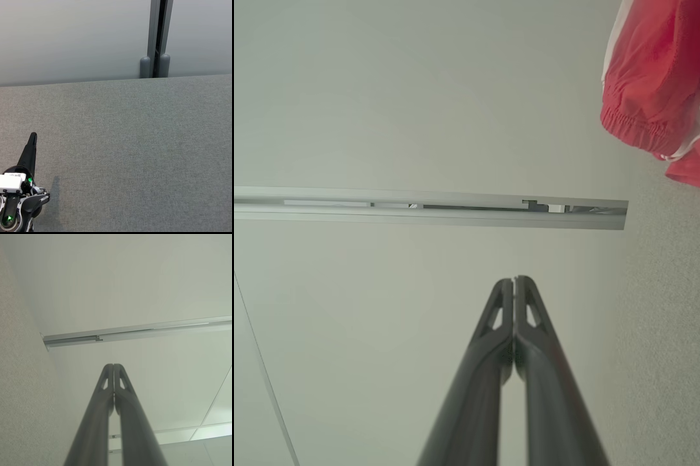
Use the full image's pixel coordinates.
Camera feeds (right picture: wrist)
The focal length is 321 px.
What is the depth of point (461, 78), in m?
0.636
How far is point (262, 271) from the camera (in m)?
0.743
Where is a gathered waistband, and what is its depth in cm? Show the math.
Location: (635, 123)
Edges: (602, 108), (680, 144)
Apparent size = sqrt((680 - 602)**2 + (144 - 108)**2) = 86 px
Actual size ~ 5.9 cm
Distance from the camera = focal length * actual size / apparent size = 321 * 5.9 / 86 = 22.0 cm
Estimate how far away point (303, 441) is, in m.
0.906
